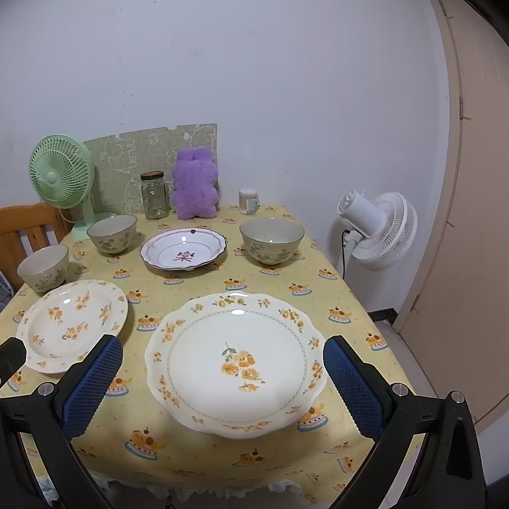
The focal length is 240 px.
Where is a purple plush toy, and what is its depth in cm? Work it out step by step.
Location: (195, 172)
Edge pixels: (173, 183), (215, 183)
Apparent span = 215 - 173 = 42 px
Real span ≈ 12.3 cm
Depth = focal length * real span / apparent span = 240 * 12.3 / 42 = 70.3 cm
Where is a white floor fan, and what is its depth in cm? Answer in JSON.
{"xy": [384, 223], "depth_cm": 63.6}
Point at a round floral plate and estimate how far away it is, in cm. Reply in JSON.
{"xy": [234, 363], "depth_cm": 28.3}
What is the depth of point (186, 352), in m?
0.29
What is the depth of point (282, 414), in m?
0.20
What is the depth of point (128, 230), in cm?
49.5
